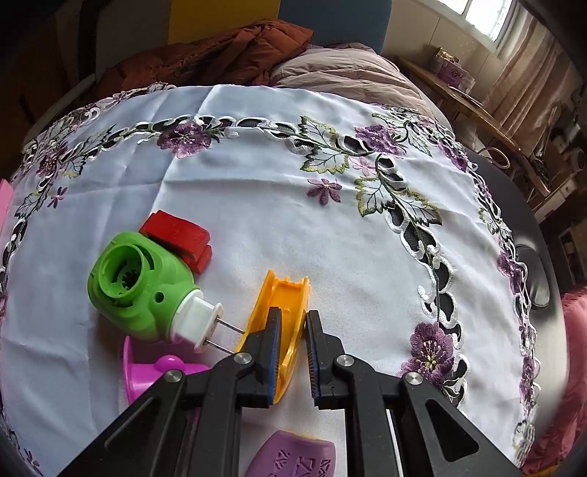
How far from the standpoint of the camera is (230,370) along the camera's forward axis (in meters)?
0.07

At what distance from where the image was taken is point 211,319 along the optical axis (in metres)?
0.10

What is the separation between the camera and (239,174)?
0.17m

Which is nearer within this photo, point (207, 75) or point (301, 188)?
point (301, 188)

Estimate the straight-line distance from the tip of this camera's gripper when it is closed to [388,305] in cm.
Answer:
6.4

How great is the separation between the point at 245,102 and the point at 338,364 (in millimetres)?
275

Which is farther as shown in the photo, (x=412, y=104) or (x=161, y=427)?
(x=412, y=104)

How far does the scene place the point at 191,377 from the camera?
6.6 centimetres

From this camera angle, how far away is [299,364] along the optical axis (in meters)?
0.11

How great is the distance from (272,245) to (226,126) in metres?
0.14

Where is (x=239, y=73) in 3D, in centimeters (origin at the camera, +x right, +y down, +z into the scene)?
(-11.3, -38.9, 35.2)

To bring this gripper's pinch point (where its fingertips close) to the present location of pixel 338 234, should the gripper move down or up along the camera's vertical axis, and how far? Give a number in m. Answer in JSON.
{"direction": "up", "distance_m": 0.052}

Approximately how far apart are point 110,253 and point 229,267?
0.07 m

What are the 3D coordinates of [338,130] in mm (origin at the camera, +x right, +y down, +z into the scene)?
(51, -138, 215)

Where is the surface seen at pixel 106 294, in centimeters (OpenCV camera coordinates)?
(-8.4, 1.7, 7.6)

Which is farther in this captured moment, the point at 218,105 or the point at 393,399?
the point at 218,105

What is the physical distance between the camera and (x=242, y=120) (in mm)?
201

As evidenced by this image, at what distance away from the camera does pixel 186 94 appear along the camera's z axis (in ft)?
0.72

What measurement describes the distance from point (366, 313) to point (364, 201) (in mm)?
91

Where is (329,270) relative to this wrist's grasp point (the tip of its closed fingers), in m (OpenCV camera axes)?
(0.023, -0.028, 0.014)

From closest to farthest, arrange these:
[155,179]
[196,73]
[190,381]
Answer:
[190,381] < [155,179] < [196,73]

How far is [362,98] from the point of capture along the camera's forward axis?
12.53 inches

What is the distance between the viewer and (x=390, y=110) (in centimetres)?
29.5

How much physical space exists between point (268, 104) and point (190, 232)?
0.21 m

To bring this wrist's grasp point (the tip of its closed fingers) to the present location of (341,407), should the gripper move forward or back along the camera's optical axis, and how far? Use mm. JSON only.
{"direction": "back", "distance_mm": 65}

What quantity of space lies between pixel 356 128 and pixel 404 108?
0.624 feet

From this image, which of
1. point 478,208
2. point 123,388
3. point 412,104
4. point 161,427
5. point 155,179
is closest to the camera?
point 161,427
